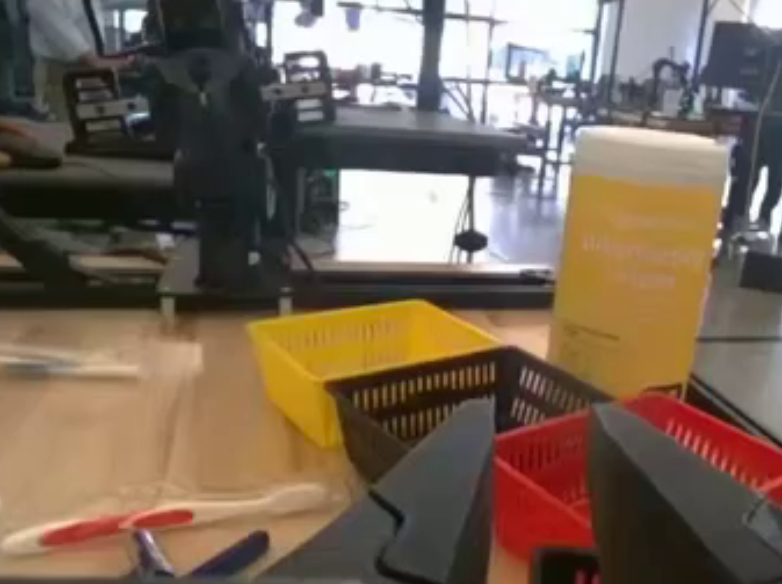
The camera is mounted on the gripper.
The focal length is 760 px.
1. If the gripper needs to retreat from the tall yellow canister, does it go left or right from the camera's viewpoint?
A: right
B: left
B: left
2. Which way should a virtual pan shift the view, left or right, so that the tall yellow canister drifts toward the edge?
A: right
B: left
B: left
